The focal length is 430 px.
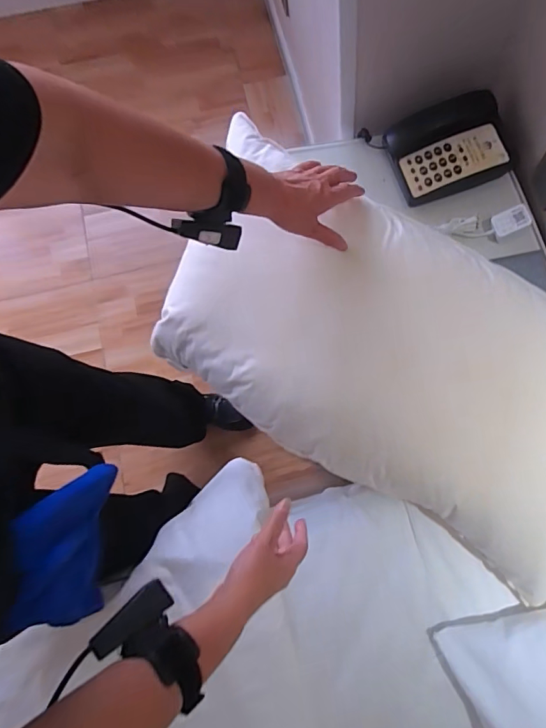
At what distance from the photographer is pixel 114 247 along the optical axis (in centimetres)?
156.5

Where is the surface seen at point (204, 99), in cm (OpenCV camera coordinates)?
(-23.0, -96.4, 161.8)

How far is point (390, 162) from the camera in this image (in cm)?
77.3

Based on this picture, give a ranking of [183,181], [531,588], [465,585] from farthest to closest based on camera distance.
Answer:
1. [465,585]
2. [531,588]
3. [183,181]

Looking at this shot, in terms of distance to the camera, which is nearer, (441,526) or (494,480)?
(494,480)

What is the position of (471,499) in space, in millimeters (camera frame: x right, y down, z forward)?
(258, 173, 520)

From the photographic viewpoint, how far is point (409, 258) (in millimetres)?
566

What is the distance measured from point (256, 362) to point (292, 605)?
37.3 centimetres

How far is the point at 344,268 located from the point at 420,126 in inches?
14.59

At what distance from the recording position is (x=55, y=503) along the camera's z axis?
1.536 ft

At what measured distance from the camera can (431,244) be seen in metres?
0.574

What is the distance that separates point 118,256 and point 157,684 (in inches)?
54.43

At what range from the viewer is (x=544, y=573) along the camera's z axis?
547 mm

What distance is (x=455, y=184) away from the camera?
0.719 meters

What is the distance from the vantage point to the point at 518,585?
586 mm

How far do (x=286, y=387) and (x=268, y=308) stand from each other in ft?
0.376

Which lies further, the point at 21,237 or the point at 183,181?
the point at 21,237

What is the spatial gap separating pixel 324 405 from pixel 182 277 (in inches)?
11.61

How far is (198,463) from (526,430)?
1013 millimetres

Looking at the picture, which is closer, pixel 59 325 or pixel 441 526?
pixel 441 526

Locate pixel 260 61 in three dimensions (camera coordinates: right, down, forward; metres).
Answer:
(-0.030, -1.092, 1.563)

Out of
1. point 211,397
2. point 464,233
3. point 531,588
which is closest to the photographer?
point 531,588

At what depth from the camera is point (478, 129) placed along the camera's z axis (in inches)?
27.93
